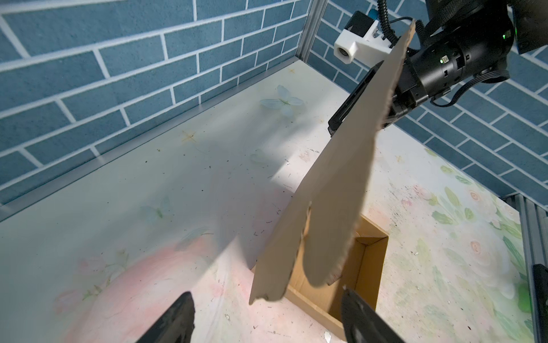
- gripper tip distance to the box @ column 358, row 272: 27.0 cm.
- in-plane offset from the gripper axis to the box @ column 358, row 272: 14.6 cm to the right and 16.9 cm down.
